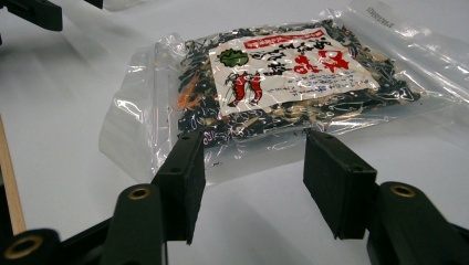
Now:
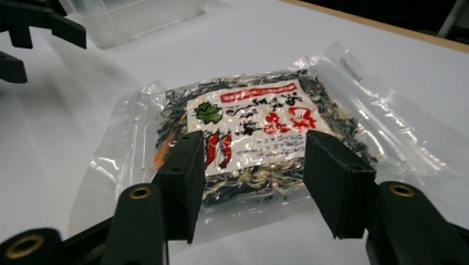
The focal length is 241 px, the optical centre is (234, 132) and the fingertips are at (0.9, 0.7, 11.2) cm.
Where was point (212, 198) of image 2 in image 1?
[246, 132]
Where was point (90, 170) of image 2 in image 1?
[112, 108]
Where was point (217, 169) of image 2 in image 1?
[248, 106]
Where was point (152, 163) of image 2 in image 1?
[177, 104]
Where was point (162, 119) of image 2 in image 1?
[182, 68]
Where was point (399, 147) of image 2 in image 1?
[444, 82]
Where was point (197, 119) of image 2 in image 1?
[221, 64]
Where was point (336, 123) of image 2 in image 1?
[371, 63]
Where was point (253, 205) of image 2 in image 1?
[291, 138]
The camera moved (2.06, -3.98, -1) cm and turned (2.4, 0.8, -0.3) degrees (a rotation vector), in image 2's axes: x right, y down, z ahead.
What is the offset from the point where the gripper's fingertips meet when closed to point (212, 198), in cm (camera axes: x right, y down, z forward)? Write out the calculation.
In image 1: (246, 132)
Lens distortion: small
Without the rotation = (246, 132) rotated by (-2.4, -0.8, 0.3) degrees = (243, 142)
Parallax in y = 142 - 198 = -56 px
Pixels from centre = 142 - 132 = 10 px
Depth = (focal length * move down - pixels from centre * move ahead) / parallax = (241 * (-3.98) - 10 * (-1)) / (-56) = (-959.18 - (-10)) / (-56) = -949.18 / (-56) = 16.9 cm
Right of the camera = (x - centre x) * depth / focal length = (212 - 234) * 16.9 / 241 = -1.5 cm
Down from the camera = (y - centre y) * depth / focal length = (198 - 132) * 16.9 / 241 = 4.6 cm
Offset = (right, down, depth) - fingertips = (-1.5, 4.6, 16.9) - (0.9, 0.7, 11.2) = (-2.4, 3.9, 5.7) cm
Would closing now pinch that exact spot? no
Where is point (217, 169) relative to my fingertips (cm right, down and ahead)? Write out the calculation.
In image 1: (248, 106)
Lens distortion: small
Without the rotation = (248, 106) rotated by (-2.4, -0.8, 0.3) degrees = (245, 116)
Parallax in y = 116 - 169 = -53 px
Pixels from centre = 116 - 132 = -16 px
Depth = (focal length * move down - pixels from centre * move ahead) / parallax = (241 * (-3.98) - (-16) * (-1)) / (-53) = (-959.18 - 16) / (-53) = -975.18 / (-53) = 18.4 cm
Right of the camera = (x - centre x) * depth / focal length = (217 - 234) * 18.4 / 241 = -1.3 cm
Down from the camera = (y - centre y) * depth / focal length = (169 - 132) * 18.4 / 241 = 2.8 cm
Offset = (right, down, depth) - fingertips = (-1.3, 2.8, 18.4) - (0.9, 0.7, 11.2) = (-2.2, 2.1, 7.2) cm
Would closing now pinch that exact spot? no
